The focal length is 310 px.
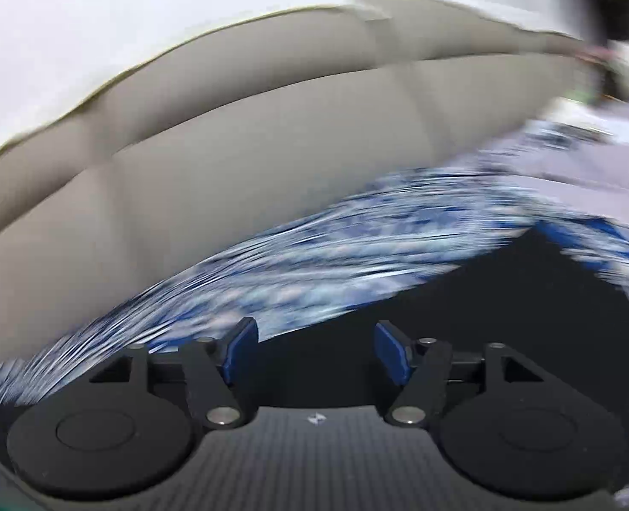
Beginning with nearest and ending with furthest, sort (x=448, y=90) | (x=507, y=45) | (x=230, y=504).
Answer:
(x=230, y=504) → (x=448, y=90) → (x=507, y=45)

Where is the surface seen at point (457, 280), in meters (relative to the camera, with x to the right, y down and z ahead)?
(0.111, 0.020, 0.229)

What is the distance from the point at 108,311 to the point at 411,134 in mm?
653

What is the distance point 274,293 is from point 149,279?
0.982ft

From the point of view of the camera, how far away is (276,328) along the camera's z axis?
0.801 ft

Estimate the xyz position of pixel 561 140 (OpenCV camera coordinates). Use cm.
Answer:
(49.6, -22.8, 46.2)

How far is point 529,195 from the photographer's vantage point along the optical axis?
11.99 inches

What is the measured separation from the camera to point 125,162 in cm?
46.0

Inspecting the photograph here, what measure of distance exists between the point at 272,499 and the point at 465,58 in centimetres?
93.8

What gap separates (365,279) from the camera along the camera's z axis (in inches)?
10.73

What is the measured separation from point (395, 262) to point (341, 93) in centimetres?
40.3

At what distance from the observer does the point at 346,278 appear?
0.922 feet

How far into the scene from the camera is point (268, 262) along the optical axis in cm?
36.5

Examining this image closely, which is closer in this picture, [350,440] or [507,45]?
[350,440]

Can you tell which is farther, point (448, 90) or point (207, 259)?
point (448, 90)

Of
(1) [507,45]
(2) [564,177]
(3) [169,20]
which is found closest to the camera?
(2) [564,177]

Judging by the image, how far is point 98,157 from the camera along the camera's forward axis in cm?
46.1

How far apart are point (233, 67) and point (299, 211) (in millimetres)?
291

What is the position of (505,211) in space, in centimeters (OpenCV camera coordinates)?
(20.9, -4.7, 30.1)

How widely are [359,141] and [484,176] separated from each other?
9.08 inches

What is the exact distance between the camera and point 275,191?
50.0 centimetres

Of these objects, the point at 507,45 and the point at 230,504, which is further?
the point at 507,45

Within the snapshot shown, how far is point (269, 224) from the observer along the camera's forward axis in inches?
19.89
